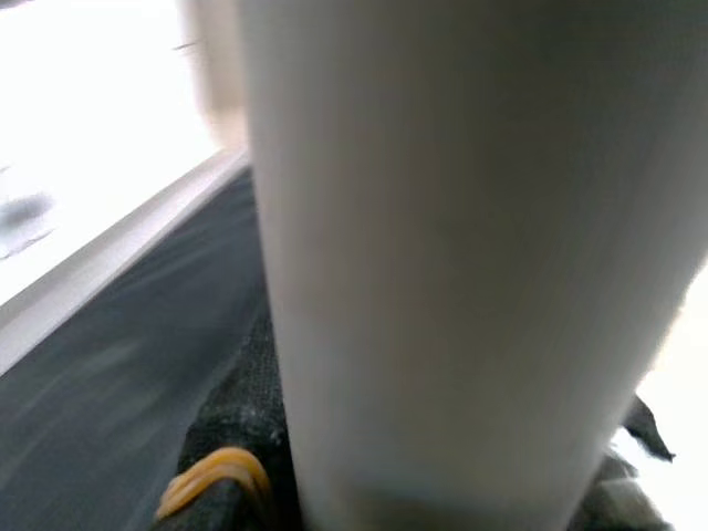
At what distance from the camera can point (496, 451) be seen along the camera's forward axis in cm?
6.1

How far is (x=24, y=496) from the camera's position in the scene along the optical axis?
9.02 inches

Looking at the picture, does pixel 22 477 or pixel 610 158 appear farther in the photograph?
pixel 22 477

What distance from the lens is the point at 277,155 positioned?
50 millimetres

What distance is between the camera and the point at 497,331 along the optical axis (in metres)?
0.050

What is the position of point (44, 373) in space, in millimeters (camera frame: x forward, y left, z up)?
(293, 198, -73)

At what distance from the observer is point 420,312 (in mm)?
50

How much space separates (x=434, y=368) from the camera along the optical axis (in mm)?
54

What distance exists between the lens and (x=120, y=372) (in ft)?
0.962

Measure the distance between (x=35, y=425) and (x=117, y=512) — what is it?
0.273 ft

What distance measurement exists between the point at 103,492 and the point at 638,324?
0.263 meters

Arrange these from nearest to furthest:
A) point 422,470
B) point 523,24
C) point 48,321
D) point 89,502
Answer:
point 523,24 → point 422,470 → point 89,502 → point 48,321

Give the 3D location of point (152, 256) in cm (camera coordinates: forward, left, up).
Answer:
(40.0, 17.6, 0.5)

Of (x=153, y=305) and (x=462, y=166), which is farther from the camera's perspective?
(x=153, y=305)

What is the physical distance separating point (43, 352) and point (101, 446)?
0.099m

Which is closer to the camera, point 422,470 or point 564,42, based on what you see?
point 564,42

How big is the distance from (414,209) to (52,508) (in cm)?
26.8

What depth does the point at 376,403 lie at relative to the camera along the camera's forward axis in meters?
0.059

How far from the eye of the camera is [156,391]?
0.282 m

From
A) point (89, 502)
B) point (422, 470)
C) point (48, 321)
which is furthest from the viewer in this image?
point (48, 321)

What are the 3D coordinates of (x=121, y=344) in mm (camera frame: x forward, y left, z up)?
(313, 159, -58)

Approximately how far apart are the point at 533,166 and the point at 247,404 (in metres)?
0.048
